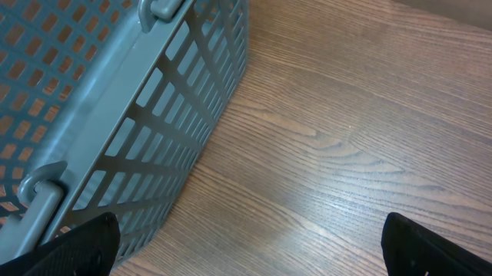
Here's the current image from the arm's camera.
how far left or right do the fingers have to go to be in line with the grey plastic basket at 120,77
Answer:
6.6 centimetres to the left or so.
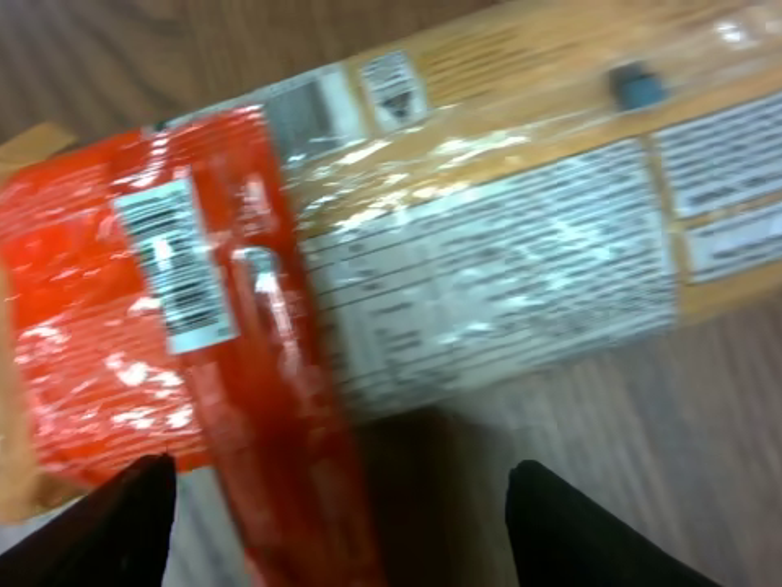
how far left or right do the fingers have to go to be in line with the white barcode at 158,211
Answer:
3.8 centimetres to the left or so.
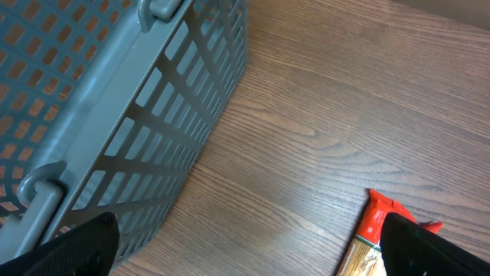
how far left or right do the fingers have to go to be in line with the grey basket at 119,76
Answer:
7.0 centimetres to the left or so.
